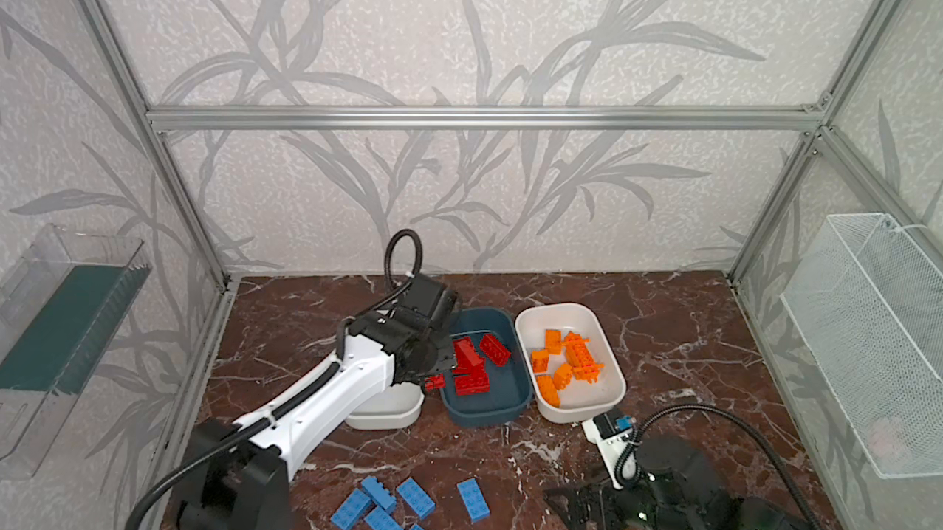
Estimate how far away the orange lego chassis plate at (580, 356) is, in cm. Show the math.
Opposite edges: (567, 331), (594, 382)
Physical size ≈ 11.2 cm
Size in the image = sqrt((594 - 567)^2 + (382 - 331)^2) = 58 px
Focal length ≈ 540 px
Depth = focal length * physical size / size in the image = 540 * 11.2 / 58 = 104.3 cm
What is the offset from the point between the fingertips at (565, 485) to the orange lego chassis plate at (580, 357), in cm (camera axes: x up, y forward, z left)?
16.0, 27.9, -8.4
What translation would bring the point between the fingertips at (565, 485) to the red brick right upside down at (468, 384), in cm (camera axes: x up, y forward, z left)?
11.1, 26.4, 12.9
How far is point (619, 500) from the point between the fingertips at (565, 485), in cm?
10.9
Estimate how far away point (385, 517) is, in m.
0.867
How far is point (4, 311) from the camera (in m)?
0.680
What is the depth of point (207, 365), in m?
1.103
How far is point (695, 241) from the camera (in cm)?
120.9
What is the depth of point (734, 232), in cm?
119.3
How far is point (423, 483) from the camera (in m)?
0.910
